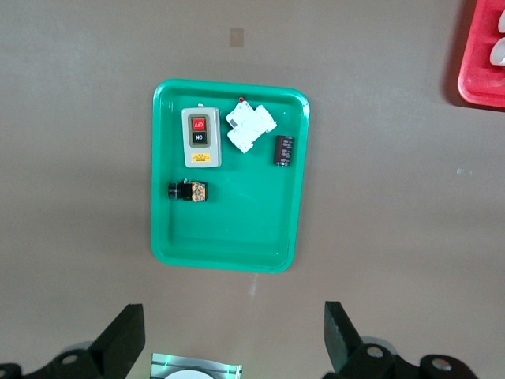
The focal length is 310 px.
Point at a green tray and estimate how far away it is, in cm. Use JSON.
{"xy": [242, 229], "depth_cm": 58.3}
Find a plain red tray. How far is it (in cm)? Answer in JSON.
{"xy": [481, 80], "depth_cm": 51.9}
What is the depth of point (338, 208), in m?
0.574
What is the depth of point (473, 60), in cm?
51.2
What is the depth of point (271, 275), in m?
0.604
